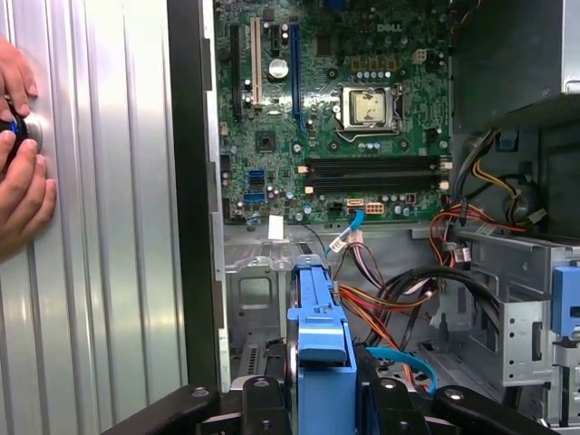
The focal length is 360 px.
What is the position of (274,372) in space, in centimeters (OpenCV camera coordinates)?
(-0.6, 5.5, 13.0)

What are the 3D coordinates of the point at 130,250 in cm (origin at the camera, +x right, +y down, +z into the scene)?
(-17.6, 3.2, 39.5)

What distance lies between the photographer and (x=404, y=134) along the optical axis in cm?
38.2

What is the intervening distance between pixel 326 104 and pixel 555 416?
328 millimetres

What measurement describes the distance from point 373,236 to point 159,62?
0.980 ft

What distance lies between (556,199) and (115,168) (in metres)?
0.473

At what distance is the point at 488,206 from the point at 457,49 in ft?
0.569

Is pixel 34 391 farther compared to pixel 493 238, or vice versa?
pixel 34 391

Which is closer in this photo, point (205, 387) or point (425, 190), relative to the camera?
point (205, 387)

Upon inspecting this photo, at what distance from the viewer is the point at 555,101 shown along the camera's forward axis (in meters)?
0.261

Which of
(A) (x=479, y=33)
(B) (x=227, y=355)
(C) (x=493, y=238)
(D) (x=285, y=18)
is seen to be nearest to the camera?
(B) (x=227, y=355)

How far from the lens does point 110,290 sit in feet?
1.301

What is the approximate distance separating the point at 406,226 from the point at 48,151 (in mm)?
398

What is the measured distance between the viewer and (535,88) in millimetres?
267

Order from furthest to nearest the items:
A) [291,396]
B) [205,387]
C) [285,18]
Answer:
[285,18] → [291,396] → [205,387]

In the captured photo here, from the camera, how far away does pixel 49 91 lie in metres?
0.378

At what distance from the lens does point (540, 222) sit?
1.272 ft

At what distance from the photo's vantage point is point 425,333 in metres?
0.413

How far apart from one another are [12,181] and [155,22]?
217 millimetres

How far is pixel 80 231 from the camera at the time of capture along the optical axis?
0.391 m

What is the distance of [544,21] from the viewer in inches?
10.02

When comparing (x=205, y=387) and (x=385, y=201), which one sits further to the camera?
(x=385, y=201)

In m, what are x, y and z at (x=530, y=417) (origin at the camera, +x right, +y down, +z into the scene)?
(0.185, 0.150, 0.272)
